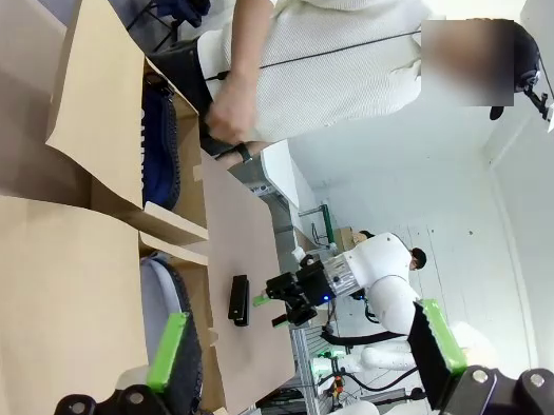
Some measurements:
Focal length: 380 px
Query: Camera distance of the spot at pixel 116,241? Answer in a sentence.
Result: It's 366 mm away.
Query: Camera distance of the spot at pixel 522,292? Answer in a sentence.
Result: It's 3102 mm away.
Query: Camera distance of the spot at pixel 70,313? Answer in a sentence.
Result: It's 286 mm away.
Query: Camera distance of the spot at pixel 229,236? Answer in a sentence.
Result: It's 924 mm away.
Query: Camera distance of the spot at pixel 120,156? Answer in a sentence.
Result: It's 401 mm away.
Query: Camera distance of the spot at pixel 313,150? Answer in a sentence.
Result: It's 3622 mm away.
